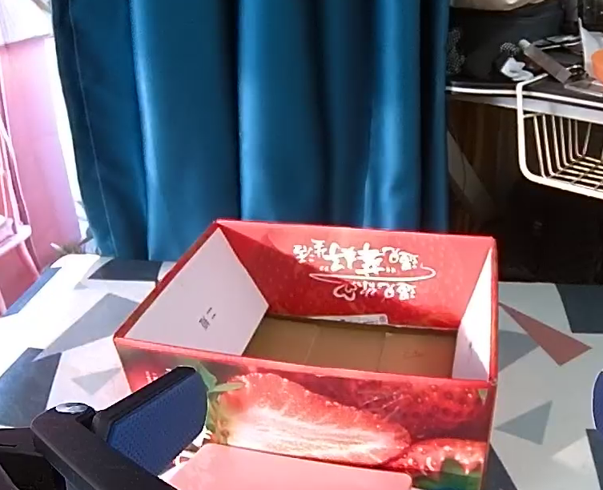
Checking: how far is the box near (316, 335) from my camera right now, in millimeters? Estimated at 641 millimeters.
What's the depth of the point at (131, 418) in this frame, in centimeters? The point at (131, 418) sits about 10.5 centimeters away.
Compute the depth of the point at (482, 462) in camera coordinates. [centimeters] Approximately 42.1 centimeters.
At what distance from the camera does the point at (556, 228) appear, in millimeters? Somewhere near 989 millimeters.
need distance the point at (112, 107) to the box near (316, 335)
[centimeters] Just about 38.0 centimeters.
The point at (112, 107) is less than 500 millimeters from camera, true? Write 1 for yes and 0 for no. 0
